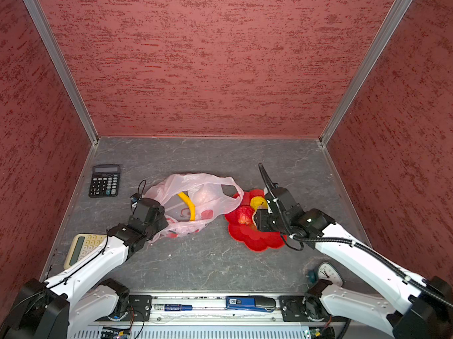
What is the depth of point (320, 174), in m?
1.100
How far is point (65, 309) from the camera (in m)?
0.412
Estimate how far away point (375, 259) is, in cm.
46.9
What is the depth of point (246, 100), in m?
1.090
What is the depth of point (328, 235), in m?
0.529
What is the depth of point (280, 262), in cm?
85.4
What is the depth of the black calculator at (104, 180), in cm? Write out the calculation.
Edge pixels: (90, 180), (119, 180)
Physical span ≈ 12.6 cm
Span in pixels = 119 - 90 = 29 px
Focal length ≈ 240 px
Distance = focal length × physical span / span in pixels = 240 × 12.6 / 29 = 104.3 cm
